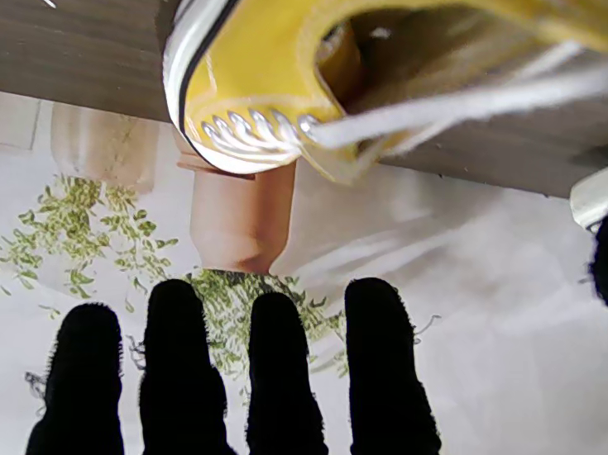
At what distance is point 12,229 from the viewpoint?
0.299m

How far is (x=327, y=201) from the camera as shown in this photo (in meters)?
0.406

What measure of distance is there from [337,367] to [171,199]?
0.666 ft

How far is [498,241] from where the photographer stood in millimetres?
474

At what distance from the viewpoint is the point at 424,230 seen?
44.2 cm

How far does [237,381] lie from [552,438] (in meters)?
0.328

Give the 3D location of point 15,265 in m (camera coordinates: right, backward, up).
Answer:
(-0.204, -0.296, -0.026)

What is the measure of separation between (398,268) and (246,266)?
0.483ft

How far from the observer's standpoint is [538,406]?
0.464 m

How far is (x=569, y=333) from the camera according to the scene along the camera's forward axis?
49.8 cm

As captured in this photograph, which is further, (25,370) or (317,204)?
(317,204)

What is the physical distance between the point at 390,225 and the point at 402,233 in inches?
0.57

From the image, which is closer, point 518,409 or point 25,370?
point 25,370

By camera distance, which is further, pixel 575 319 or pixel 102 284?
pixel 575 319

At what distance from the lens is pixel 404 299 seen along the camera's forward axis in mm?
428

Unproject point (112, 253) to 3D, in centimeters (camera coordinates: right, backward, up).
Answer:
(-14.4, -32.6, -2.0)

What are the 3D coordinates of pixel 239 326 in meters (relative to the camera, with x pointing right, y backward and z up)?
(-0.054, -0.366, -0.082)

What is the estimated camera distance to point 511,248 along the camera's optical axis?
48.1 cm

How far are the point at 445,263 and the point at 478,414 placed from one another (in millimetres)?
150

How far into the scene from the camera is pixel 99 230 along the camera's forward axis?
0.323 m

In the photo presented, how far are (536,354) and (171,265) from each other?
0.377 m
